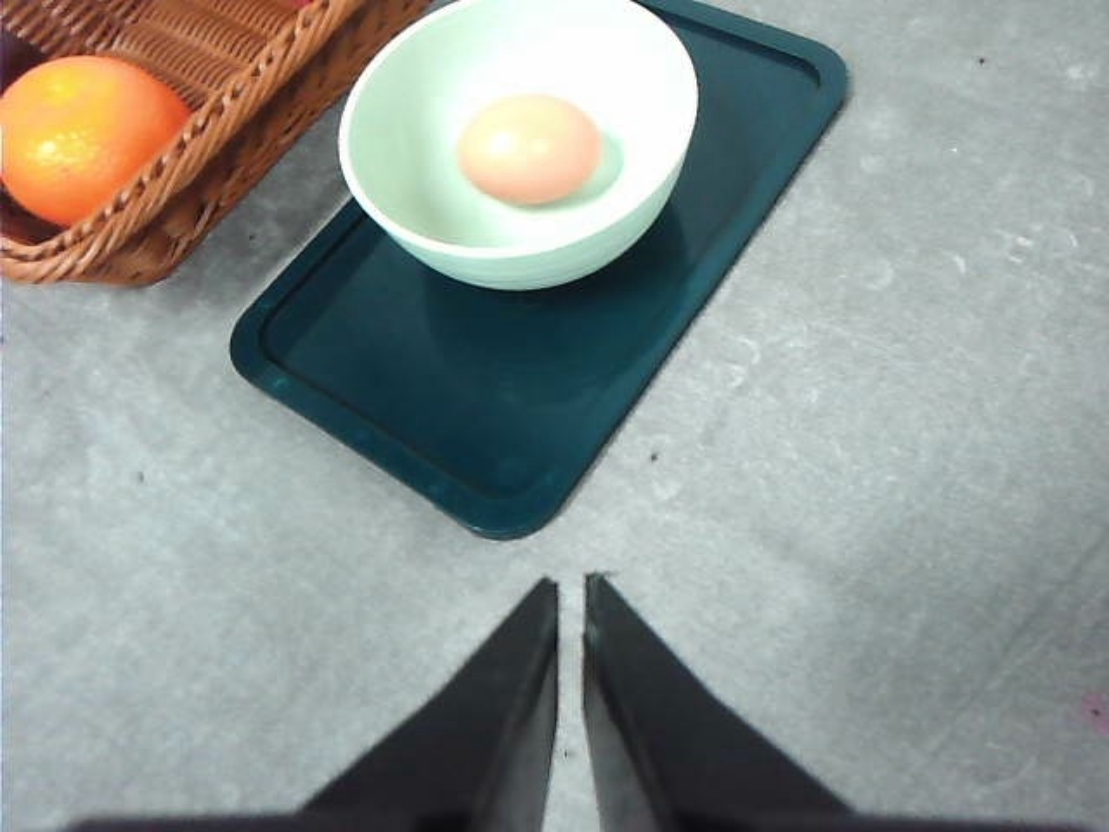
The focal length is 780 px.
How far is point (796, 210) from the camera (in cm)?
33.2
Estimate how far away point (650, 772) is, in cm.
7.3
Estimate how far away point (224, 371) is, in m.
0.335
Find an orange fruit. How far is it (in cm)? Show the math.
Location: (87, 120)
Opposite edges: (11, 192), (134, 68)
Size in pixels = √((134 − 11)² + (192 − 68)²) = 175 px
Physical size ≈ 7.2 cm
Depth = focal length × physical size ÷ size in pixels = 780 × 7.2 ÷ 175 = 32.1 cm
